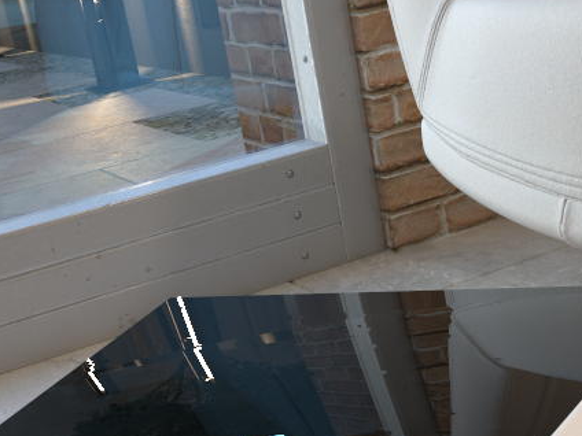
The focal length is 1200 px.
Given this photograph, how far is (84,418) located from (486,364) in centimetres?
28

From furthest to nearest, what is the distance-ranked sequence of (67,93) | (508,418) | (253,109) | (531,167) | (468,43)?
(253,109) > (67,93) > (468,43) > (531,167) > (508,418)

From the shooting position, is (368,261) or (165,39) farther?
(368,261)

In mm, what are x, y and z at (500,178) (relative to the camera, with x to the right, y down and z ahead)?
(241, -44, 1380)

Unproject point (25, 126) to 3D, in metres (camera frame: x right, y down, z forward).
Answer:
(-0.43, -0.15, 2.00)

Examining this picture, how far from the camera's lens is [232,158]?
2.17 meters

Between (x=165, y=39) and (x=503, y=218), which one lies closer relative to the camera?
(x=165, y=39)

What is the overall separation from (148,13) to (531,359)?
4.61 feet

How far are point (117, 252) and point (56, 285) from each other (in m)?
0.12

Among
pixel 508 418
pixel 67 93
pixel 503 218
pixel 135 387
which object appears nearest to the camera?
pixel 508 418

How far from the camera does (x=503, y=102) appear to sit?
1.35 meters

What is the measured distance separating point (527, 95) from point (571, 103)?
8cm

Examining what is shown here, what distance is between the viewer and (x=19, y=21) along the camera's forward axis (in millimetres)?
1968

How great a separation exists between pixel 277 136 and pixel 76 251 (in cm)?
44

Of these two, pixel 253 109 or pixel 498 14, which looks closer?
pixel 498 14

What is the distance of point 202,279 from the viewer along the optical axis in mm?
2105

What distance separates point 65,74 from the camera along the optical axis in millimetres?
2012

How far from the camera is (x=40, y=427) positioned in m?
0.82

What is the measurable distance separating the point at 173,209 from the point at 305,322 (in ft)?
3.79

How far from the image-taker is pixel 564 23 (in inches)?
48.3

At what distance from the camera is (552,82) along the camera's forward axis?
1.26 m

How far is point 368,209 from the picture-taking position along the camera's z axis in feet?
7.32

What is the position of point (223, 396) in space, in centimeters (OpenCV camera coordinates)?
(-5, 12, 82)
